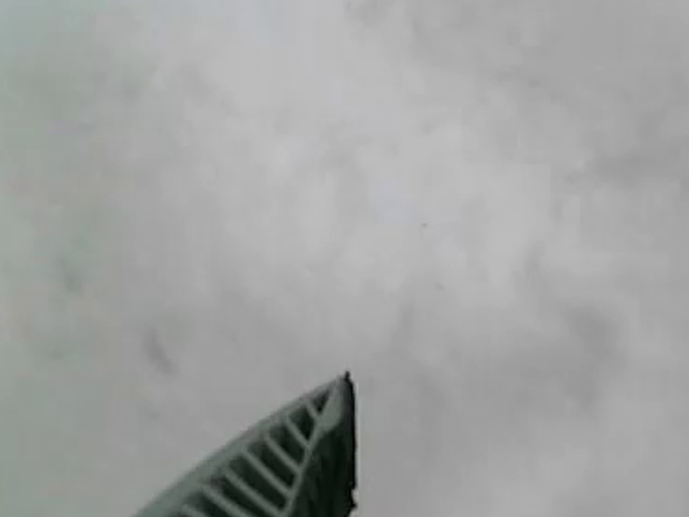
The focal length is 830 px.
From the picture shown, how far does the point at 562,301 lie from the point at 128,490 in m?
0.10

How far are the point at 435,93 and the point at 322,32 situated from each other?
0.03 metres

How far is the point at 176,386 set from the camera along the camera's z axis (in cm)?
17.7

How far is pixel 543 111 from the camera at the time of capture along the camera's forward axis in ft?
0.54

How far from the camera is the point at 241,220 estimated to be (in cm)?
17.9

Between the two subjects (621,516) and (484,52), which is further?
(484,52)

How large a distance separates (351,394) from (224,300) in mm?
64

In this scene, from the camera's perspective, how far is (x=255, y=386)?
17.2 centimetres

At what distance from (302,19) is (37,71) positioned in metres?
0.07

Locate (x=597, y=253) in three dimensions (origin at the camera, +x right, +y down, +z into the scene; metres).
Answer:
(0.048, -0.001, 0.156)

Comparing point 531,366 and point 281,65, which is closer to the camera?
point 531,366

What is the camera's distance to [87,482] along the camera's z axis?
0.588 feet

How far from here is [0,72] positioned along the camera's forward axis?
20.2cm

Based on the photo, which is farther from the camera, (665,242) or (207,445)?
(207,445)

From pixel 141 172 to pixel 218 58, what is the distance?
0.03 metres

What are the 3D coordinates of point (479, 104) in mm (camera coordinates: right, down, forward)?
(27, -31, 167)

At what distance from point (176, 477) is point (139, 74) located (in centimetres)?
8.9

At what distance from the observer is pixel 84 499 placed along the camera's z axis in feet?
0.59

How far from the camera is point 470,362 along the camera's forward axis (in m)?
0.16

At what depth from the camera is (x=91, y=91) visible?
19.4 centimetres

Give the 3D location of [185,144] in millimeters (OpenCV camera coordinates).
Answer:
(-35, -25, 185)
